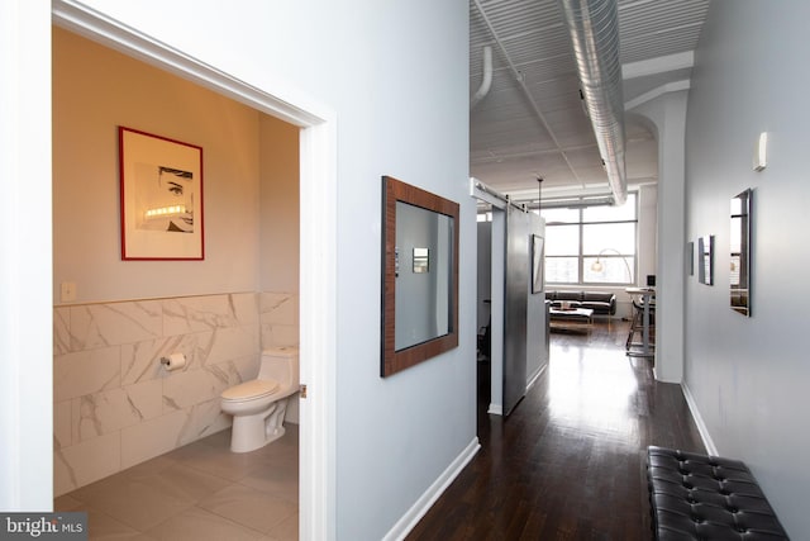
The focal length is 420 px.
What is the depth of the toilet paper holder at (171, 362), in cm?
306.8
